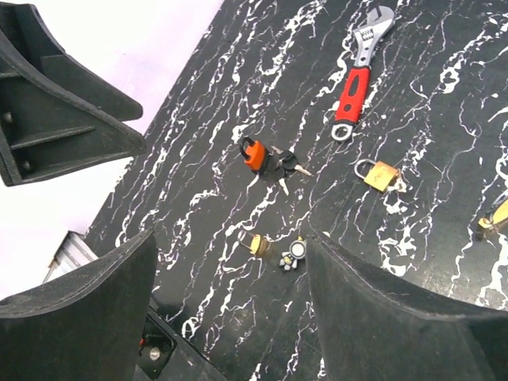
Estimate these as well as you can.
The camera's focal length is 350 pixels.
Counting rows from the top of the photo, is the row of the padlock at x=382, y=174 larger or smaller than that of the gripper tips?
smaller
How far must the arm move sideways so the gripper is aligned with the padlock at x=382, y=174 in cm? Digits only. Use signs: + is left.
-20.8
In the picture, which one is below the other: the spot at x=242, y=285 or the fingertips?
the spot at x=242, y=285
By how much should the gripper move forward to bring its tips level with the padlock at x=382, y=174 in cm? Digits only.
24.0
